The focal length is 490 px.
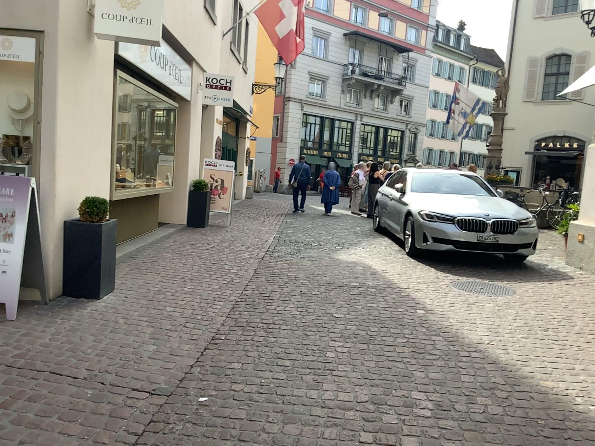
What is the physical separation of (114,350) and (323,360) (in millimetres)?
1442

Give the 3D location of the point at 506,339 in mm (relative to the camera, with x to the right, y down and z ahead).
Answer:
(1705, 924, 3938)

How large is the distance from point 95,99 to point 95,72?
0.25 meters

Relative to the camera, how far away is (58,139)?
13.7 ft

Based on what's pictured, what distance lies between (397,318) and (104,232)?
2.72 metres

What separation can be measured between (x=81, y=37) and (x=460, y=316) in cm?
419

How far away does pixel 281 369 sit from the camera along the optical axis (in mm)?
3260

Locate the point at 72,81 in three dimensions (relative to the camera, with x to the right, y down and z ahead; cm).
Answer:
(-192, -123, 429)

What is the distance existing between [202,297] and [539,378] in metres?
2.96

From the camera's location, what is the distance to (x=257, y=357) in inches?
136

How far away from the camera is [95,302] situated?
4.35m

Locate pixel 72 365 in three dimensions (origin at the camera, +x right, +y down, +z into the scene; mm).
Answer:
(-1389, 891, 3111)

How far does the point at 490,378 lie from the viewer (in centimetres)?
319

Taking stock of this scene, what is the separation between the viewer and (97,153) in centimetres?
484

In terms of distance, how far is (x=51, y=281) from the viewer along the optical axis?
4289 millimetres

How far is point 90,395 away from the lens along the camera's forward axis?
9.09 ft

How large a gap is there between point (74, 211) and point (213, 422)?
9.02ft

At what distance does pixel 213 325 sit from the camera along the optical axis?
13.4 feet

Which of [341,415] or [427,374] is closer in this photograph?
[341,415]
